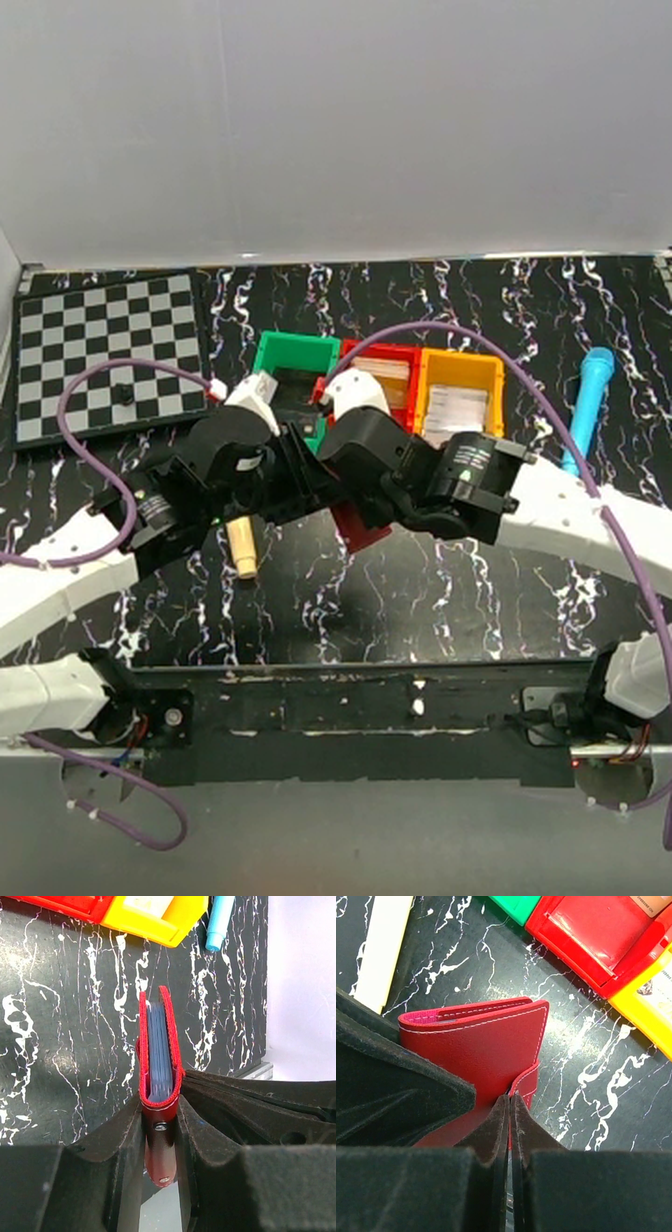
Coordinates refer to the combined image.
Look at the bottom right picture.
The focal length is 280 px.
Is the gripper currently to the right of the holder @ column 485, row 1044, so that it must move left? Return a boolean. True
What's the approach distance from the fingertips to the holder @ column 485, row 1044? Roughly 0.5 cm ahead of the tips.
